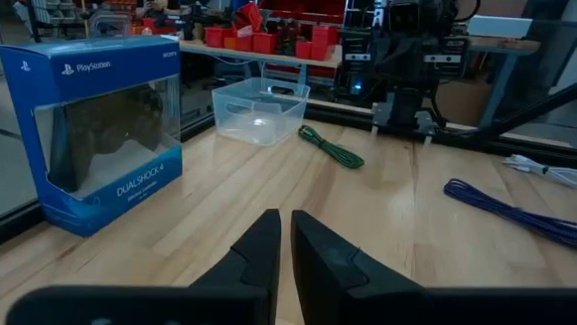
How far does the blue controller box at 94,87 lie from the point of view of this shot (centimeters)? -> 29.3 centimeters
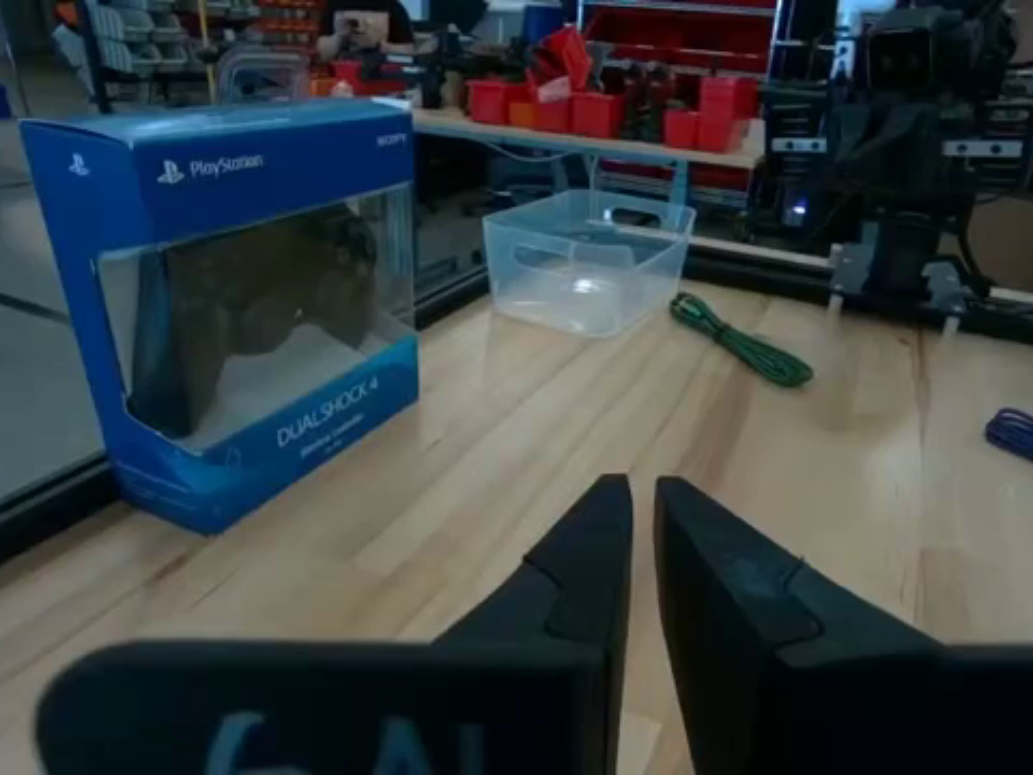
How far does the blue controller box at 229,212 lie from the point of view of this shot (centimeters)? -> 29.3 centimeters
